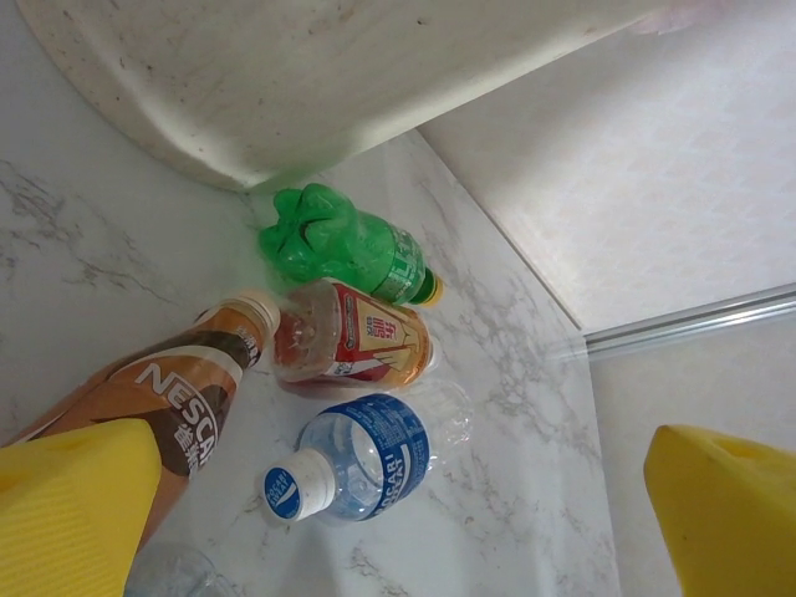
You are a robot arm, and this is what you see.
**Placing cropped thumbnails of the brown bottle @ [178, 384] and the green plastic bottle @ [321, 236] side by side in their original left-to-right order, which would be at the left end, the brown bottle @ [178, 384] or the green plastic bottle @ [321, 236]?**
the brown bottle

**A time-of-flight sensor at the camera times light round trips. Which gives the longer round trip: the green plastic bottle @ [321, 236] or the brown bottle @ [178, 384]?**
the green plastic bottle

**A crop window is centered on the green plastic bottle @ [321, 236]. To re-center it on the brown bottle @ [178, 384], which way should it slide, right or left?**
left

**To stretch a string straight from the camera to one object, which needs the longer string, the green plastic bottle @ [321, 236] or the brown bottle @ [178, 384]?**
the green plastic bottle

